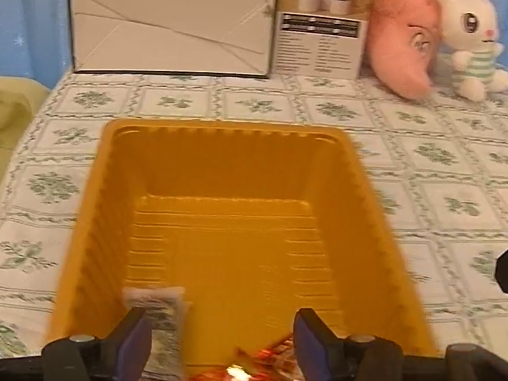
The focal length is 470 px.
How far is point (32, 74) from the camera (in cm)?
112.3
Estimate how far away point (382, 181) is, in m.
0.460
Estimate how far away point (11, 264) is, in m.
0.342
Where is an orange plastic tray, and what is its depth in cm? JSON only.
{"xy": [265, 219], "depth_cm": 40.6}
